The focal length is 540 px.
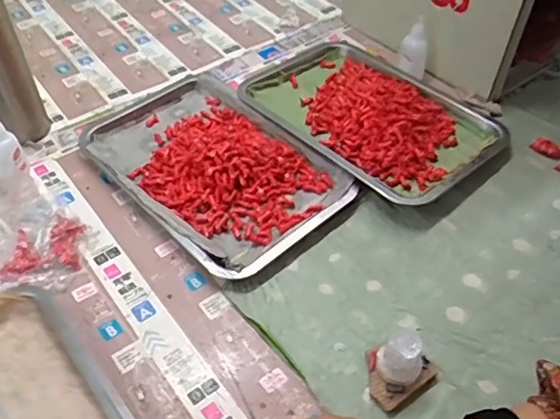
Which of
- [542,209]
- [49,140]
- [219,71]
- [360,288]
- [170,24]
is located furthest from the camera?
[170,24]

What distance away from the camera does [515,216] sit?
59.3 centimetres

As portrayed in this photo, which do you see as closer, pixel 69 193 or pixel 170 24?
pixel 69 193

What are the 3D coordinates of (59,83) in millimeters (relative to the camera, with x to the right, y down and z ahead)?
(-308, -176, 754)

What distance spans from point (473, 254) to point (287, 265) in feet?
0.63

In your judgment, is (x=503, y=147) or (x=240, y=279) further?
(x=503, y=147)

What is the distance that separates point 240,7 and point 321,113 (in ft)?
0.97

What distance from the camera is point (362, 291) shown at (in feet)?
1.76

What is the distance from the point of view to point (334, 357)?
1.607 ft

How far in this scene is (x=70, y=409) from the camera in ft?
1.42

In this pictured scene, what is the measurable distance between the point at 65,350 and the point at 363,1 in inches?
30.01

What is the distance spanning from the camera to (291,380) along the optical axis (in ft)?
1.56

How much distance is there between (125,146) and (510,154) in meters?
0.46

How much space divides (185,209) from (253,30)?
14.07 inches

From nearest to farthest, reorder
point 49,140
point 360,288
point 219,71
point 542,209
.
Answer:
1. point 360,288
2. point 542,209
3. point 49,140
4. point 219,71

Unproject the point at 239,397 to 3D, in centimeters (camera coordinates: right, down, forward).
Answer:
(-3.5, 16.5, 46.2)

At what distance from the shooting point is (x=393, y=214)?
0.60 metres

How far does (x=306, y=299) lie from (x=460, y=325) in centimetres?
14.7

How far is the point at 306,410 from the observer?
45.3 cm

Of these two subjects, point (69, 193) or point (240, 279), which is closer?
point (240, 279)

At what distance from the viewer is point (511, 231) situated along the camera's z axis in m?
0.58

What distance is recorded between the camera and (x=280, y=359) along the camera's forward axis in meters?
0.49

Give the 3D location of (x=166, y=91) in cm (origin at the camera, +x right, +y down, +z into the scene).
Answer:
(-15.5, -15.9, 73.7)
